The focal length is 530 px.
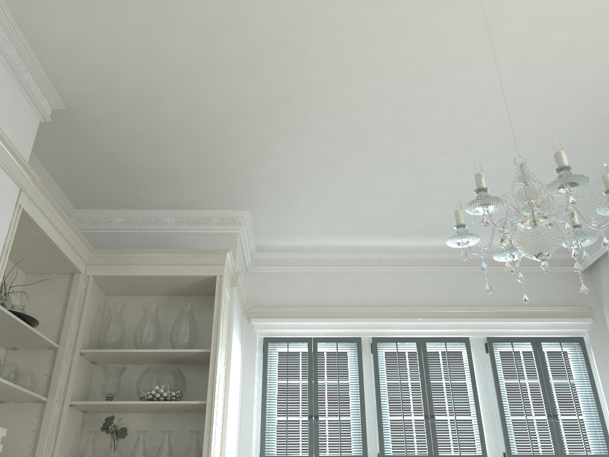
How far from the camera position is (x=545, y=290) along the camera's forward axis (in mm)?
4916

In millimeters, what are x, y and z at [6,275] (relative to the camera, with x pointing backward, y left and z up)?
(-3139, 1775, -281)

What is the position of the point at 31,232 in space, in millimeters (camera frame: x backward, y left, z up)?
(-3082, 1597, -26)

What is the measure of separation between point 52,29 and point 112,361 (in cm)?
217

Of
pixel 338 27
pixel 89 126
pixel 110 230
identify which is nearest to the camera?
pixel 338 27

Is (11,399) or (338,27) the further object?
(11,399)

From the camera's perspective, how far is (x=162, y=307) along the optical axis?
394 cm

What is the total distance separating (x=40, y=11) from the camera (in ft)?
8.40

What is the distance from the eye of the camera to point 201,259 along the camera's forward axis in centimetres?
370

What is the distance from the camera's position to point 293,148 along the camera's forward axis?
355 centimetres

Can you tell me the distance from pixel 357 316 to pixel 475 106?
2271 millimetres

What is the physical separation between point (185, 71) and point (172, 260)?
4.48 ft

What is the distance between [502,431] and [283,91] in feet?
10.7

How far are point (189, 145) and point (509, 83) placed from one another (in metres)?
2.02

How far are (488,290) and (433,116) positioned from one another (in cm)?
166

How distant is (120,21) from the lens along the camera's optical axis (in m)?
2.62

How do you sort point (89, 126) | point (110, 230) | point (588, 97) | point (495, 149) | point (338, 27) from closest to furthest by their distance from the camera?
point (338, 27)
point (588, 97)
point (89, 126)
point (495, 149)
point (110, 230)

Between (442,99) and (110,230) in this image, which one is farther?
(110,230)

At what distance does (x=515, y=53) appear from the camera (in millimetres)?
2814

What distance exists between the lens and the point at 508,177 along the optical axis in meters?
3.87

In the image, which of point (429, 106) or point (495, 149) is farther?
point (495, 149)

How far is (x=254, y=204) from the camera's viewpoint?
165 inches

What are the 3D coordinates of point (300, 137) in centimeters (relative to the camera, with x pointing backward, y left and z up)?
(-344, 3, 60)
